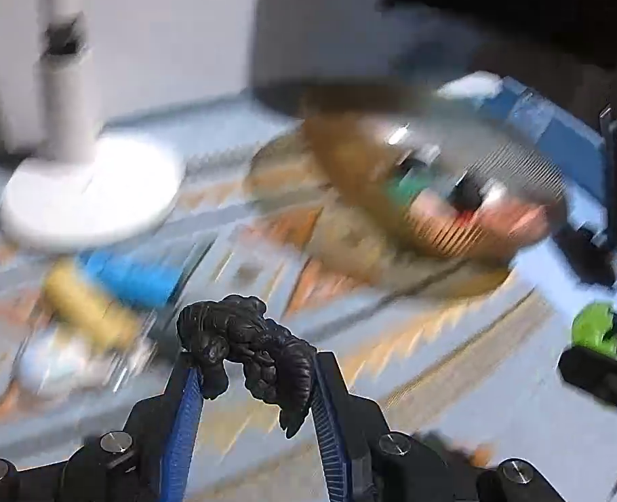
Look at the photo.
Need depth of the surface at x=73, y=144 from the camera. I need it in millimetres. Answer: 302 mm or so.
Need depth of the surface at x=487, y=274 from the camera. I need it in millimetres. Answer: 344 mm or so.
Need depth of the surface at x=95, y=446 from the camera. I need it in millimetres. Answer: 70 mm or so.
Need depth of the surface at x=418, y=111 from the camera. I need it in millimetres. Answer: 465 mm or so.
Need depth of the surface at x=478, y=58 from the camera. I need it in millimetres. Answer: 664 mm or so.
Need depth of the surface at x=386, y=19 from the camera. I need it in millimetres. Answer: 500 mm or so.
